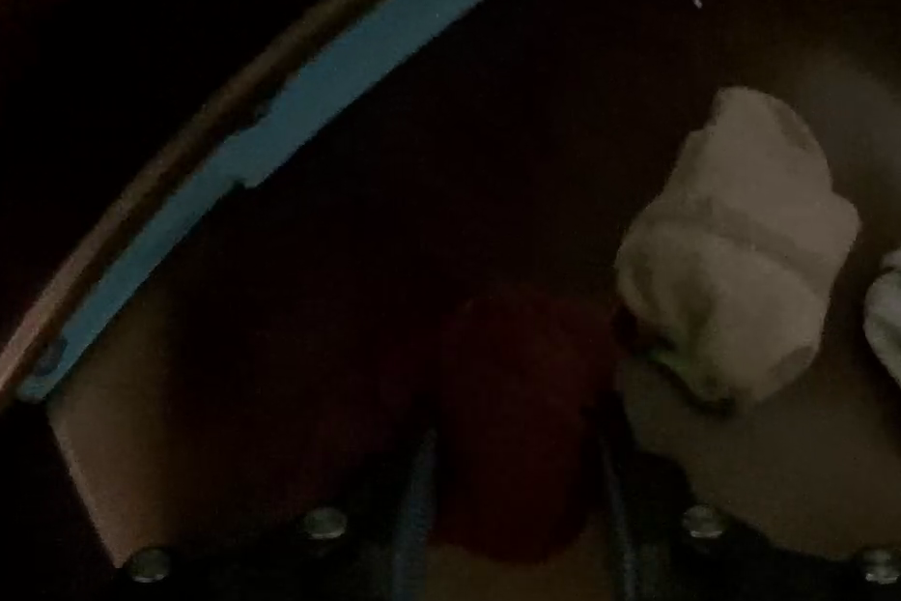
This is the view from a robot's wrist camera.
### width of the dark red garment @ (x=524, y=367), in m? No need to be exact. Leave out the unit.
0.03

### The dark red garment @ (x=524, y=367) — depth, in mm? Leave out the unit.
108

